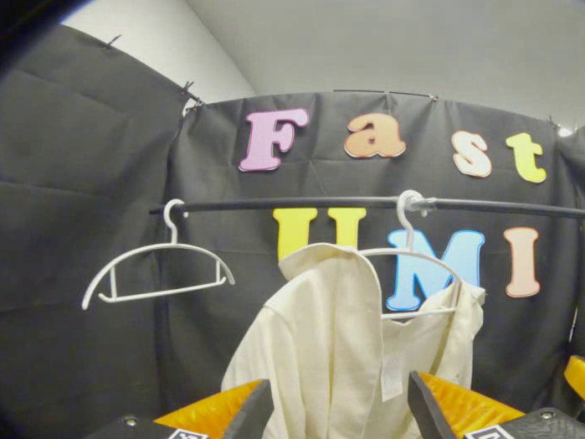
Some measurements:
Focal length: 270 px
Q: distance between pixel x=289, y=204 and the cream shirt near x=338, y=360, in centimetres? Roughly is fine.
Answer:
28cm.
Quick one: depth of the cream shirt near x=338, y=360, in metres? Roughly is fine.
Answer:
0.25m.
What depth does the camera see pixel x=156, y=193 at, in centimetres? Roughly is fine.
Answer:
112cm.
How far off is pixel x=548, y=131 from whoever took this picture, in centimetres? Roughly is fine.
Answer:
88cm.
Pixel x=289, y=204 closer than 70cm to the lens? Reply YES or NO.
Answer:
YES.
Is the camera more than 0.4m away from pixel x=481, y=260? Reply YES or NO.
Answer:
YES.
